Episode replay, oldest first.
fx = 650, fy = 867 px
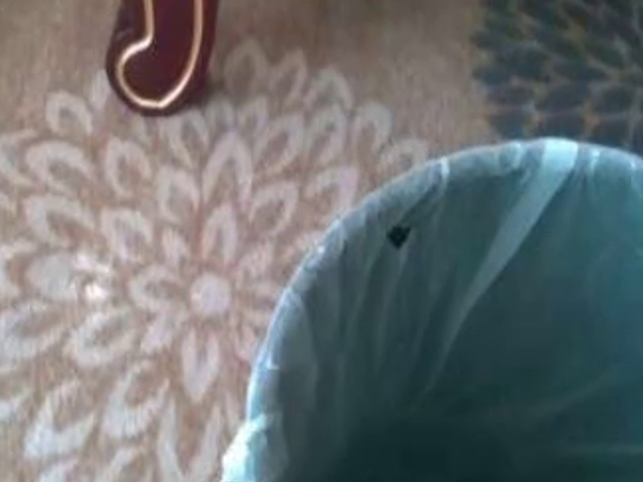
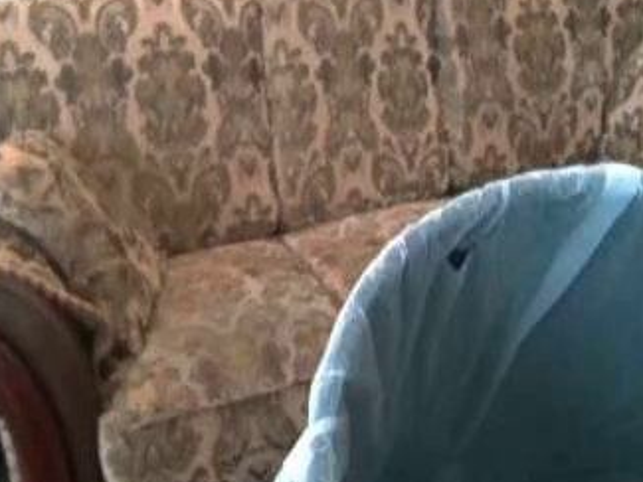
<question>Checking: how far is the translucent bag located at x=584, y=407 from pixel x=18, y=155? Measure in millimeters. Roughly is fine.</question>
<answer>1143</answer>
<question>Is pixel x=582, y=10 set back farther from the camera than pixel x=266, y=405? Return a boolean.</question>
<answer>True</answer>
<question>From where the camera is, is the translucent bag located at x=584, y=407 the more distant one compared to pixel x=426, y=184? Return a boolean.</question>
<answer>False</answer>
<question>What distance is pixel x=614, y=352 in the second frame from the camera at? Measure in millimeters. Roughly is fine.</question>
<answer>273</answer>
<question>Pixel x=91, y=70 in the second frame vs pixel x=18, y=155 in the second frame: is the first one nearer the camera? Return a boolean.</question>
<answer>False</answer>
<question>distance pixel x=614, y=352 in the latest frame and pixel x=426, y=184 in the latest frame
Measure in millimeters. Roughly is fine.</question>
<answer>1683</answer>
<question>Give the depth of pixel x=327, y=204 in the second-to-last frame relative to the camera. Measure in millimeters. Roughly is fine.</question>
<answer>595</answer>
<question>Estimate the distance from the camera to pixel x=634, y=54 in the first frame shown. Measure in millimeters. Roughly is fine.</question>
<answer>723</answer>
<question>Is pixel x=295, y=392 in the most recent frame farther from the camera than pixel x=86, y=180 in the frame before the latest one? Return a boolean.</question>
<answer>True</answer>
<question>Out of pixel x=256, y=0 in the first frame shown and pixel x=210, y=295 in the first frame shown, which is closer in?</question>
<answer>pixel x=210, y=295 in the first frame shown</answer>
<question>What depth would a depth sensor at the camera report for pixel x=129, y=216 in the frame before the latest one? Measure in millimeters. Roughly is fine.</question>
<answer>570</answer>
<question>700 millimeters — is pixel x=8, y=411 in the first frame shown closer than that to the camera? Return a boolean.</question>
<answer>True</answer>
